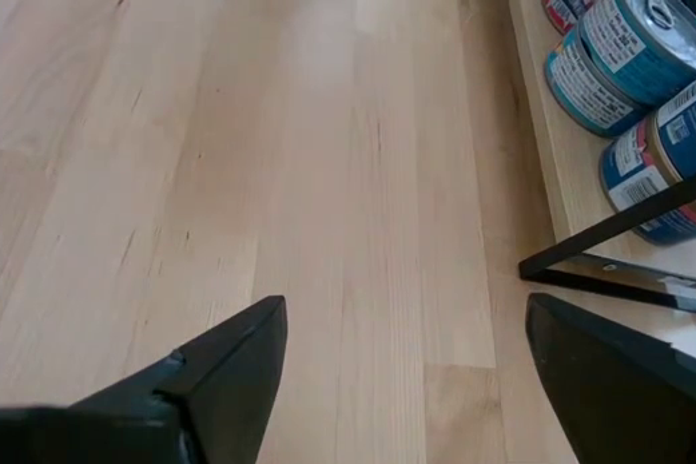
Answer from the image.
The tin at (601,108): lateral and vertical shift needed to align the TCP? 5.6 inches right; 1.4 inches up
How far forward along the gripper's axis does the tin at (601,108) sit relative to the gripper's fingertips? About 7.7 inches
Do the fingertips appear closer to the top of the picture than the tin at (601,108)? No
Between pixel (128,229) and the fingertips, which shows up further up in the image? Pixel (128,229)
